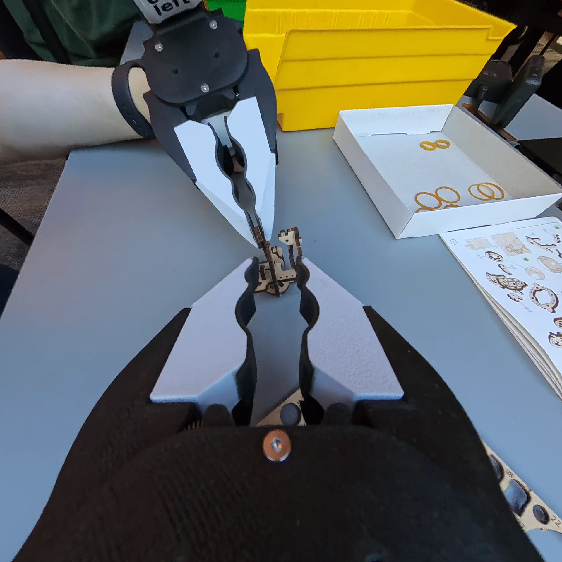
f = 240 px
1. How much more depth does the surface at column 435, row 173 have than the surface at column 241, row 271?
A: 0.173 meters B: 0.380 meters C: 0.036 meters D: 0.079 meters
A
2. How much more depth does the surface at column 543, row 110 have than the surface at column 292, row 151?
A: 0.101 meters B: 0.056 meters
A
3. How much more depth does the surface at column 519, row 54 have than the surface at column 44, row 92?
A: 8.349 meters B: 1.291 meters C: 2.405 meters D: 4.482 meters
B
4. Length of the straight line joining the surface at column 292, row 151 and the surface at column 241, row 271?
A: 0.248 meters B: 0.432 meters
A
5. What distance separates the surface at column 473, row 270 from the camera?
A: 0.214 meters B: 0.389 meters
A
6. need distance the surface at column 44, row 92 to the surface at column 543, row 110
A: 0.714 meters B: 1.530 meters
A
